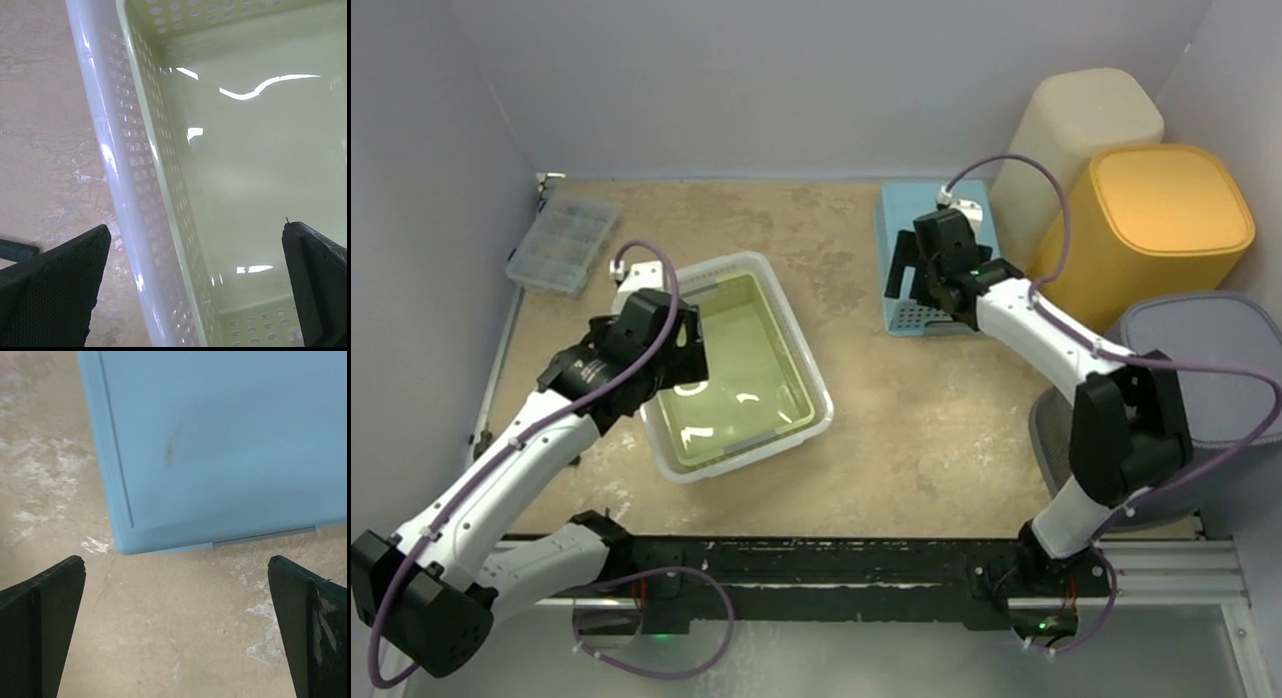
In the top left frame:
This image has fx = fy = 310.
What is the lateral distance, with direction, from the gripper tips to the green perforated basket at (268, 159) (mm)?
Right: 57 millimetres
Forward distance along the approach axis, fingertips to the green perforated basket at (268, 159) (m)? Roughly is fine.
0.14 metres
